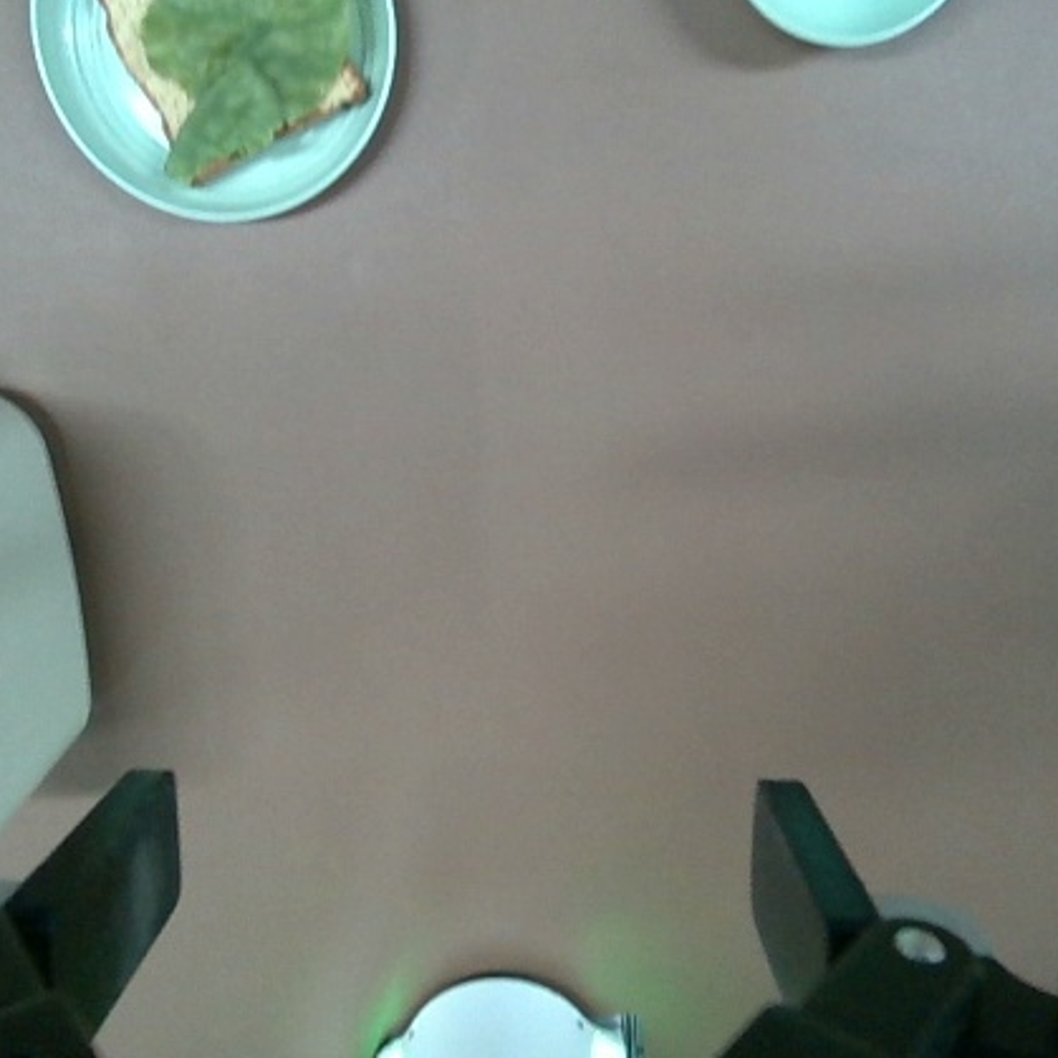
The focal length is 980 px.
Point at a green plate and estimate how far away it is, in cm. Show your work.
Location: (97, 97)
Endpoints: (34, 34), (395, 34)
Size in pixels = 395 - 34 = 361 px
True size ≈ 19.9 cm
Distance = focal length * true size / size in pixels = 980 * 19.9 / 361 = 54.0 cm
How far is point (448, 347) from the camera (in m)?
0.60
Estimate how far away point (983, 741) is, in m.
0.67
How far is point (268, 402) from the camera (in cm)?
61.0
